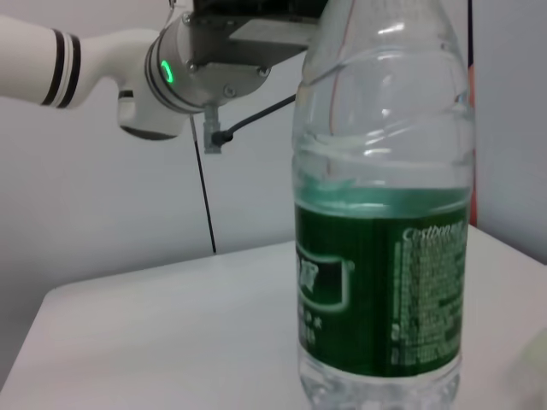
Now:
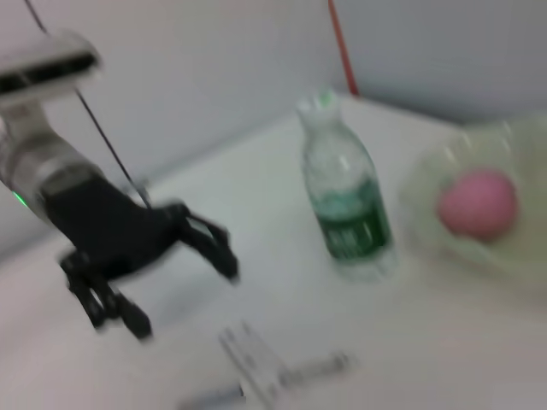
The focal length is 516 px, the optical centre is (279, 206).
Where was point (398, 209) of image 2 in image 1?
[521, 369]
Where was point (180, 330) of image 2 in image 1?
out of view
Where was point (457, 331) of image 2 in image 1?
out of view
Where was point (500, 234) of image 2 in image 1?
out of view
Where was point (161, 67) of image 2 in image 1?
[290, 139]
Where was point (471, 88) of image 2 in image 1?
out of view
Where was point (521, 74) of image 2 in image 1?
out of view
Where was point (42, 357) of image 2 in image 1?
[62, 393]
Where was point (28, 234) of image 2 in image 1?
[104, 260]
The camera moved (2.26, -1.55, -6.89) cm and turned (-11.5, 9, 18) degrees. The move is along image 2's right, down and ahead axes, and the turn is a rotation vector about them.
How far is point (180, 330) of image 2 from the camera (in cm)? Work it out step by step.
In image 1: out of view, so can't triangulate
Depth by eye ≈ 49.1 cm
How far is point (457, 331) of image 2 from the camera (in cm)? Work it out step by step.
In image 1: out of view, so can't triangulate
Depth by eye ≈ 39.0 cm
